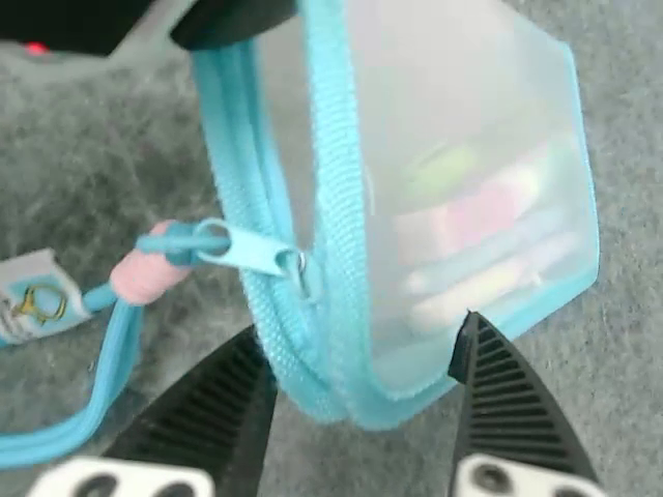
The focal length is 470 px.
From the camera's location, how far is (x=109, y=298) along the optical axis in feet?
0.53

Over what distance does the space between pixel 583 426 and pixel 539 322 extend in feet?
0.19

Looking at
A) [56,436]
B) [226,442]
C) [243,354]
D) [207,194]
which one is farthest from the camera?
[207,194]

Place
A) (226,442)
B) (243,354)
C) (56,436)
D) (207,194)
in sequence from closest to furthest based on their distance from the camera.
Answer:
1. (226,442)
2. (243,354)
3. (56,436)
4. (207,194)

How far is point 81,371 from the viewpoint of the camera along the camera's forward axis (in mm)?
162

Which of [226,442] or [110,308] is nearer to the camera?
[226,442]

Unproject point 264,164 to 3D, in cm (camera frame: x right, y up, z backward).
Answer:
(-1.8, 2.0, -11.1)

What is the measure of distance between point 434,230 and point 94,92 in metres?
0.15

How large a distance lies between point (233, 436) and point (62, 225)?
0.12 m

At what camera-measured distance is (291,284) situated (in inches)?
4.38

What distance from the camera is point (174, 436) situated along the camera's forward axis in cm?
8.4

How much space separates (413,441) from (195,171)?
0.482ft

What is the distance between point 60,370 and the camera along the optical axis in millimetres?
160

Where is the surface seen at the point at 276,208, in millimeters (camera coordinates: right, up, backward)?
(-16, 10, -114)

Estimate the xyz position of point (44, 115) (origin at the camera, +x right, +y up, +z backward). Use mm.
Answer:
(-108, 48, -169)

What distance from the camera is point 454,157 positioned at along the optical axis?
0.723 ft

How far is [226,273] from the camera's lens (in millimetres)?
184

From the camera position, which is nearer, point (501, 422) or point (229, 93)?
point (501, 422)

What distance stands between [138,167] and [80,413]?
9.0 centimetres

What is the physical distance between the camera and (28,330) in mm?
157

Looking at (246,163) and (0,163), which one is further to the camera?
(0,163)

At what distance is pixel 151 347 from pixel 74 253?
4.3 centimetres

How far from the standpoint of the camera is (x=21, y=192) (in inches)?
6.42
